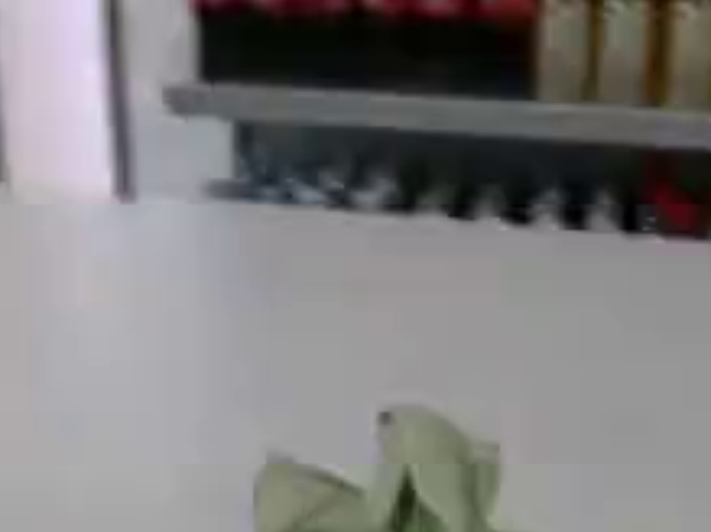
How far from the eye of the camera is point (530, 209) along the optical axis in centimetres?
141.3

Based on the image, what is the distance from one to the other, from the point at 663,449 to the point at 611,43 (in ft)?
3.119

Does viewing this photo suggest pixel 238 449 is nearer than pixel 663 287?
Yes

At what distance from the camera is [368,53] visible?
1.328m

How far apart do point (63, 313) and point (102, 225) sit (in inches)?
4.85

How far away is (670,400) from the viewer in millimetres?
404

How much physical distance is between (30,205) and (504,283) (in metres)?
0.284

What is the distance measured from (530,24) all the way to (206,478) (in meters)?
1.022

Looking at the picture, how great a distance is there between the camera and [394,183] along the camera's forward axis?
1435 mm

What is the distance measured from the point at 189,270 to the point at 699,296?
244mm

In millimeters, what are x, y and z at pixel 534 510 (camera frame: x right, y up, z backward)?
(56, -76, -329)

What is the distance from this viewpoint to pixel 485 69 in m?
1.301

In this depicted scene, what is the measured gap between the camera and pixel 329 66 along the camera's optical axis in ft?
4.368

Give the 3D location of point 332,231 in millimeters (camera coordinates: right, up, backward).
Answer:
(-12, 18, -590)

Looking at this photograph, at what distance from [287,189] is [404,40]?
0.252m

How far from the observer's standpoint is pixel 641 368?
429 millimetres

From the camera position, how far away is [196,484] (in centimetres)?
34.0

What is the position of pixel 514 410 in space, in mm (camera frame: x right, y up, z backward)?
(59, -54, -394)

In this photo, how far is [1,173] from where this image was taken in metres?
2.156
